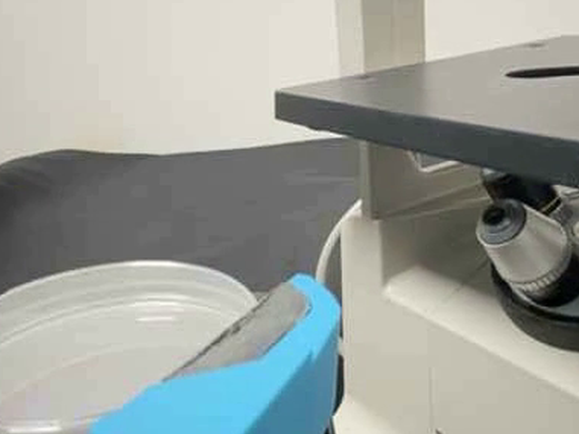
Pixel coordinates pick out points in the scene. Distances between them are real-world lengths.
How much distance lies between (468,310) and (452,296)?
13mm

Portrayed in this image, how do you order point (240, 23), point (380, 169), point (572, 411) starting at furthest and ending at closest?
point (240, 23)
point (380, 169)
point (572, 411)

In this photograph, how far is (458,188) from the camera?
0.307 m

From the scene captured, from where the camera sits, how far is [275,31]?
1020mm

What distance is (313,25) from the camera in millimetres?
1014

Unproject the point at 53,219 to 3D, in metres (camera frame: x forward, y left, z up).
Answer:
(0.714, 0.249, -0.003)

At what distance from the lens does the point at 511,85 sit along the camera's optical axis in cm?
21.9

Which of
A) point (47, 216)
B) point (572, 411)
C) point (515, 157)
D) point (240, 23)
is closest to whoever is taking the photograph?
point (515, 157)

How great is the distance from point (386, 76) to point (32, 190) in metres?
0.634

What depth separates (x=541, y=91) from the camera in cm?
20.6

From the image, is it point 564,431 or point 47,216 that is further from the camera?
point 47,216

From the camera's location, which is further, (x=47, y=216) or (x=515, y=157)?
(x=47, y=216)

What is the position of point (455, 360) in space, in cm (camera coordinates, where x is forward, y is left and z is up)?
(26.2, -6.6, -5.8)

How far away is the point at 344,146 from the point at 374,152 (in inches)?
21.74

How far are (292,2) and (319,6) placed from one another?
4.1 centimetres

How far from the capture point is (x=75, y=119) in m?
1.109

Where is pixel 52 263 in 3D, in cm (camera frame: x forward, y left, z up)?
(59.7, 21.0, -4.2)

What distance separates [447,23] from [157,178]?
0.450 m

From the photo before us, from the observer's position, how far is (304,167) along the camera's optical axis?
0.774 meters

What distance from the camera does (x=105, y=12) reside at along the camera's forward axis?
103.1 cm

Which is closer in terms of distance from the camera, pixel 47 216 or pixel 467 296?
pixel 467 296

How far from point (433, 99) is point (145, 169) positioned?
691mm

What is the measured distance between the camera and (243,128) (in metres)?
1.094
